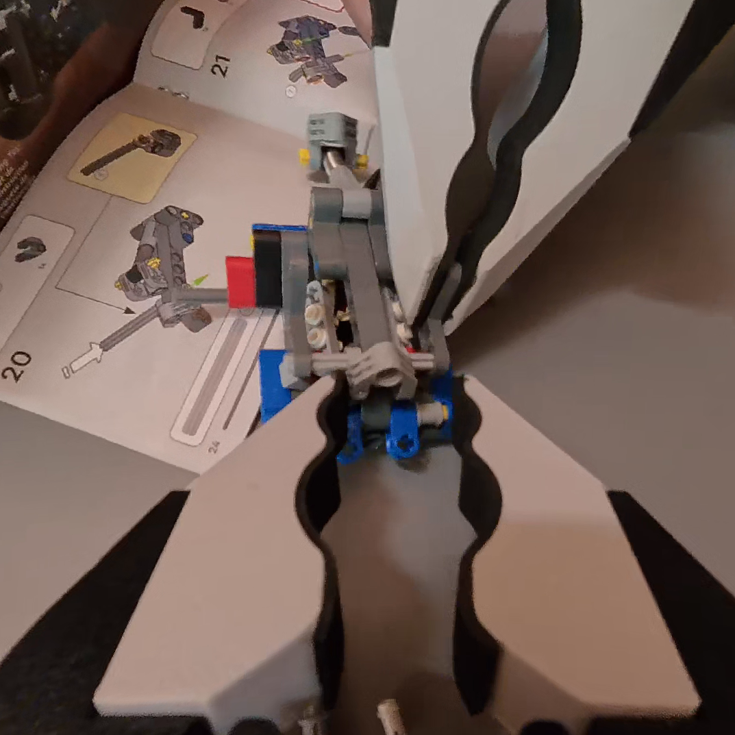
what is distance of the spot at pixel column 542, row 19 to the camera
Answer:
The distance between the camera and the spot at pixel column 542, row 19 comes out to 275 millimetres.
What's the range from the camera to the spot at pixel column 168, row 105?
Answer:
The range from the camera to the spot at pixel column 168, row 105 is 230 millimetres.
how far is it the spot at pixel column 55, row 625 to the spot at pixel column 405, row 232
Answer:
The distance of the spot at pixel column 55, row 625 from the spot at pixel column 405, row 232 is about 109 millimetres.
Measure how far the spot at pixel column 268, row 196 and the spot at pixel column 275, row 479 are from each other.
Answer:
Measured in 3D, the distance from the spot at pixel column 268, row 196 to the spot at pixel column 275, row 479 is 137 millimetres.
